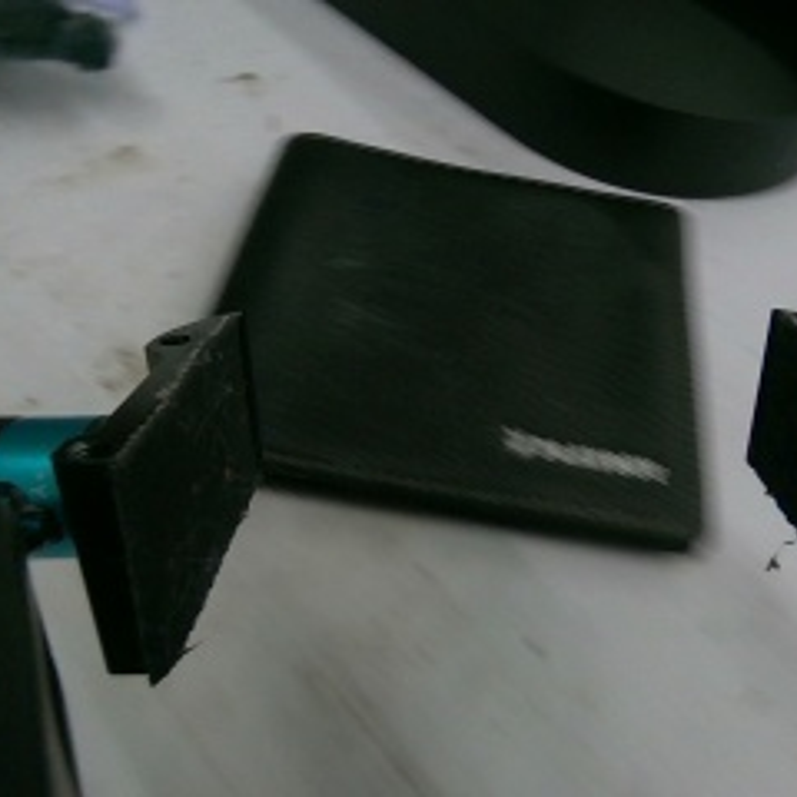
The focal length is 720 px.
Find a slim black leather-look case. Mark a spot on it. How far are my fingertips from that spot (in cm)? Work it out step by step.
Where the fingertips would meet: pixel (504, 440), depth ~ 11.2 cm
Slim black leather-look case: pixel (459, 300), depth ~ 16.9 cm
Ahead = object depth - fingertip depth = 16.9 - 11.2 = 5.7 cm
Right of the fingertips ~ -0.6 cm
Down from the fingertips ~ -2.9 cm
Straight-line distance = sqrt(ahead**2 + right**2 + down**2) = sqrt(5.7**2 + (-0.6)**2 + (-2.9)**2) = 6.4 cm
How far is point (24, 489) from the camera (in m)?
0.08
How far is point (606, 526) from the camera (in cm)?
14.5
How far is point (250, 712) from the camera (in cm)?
12.7
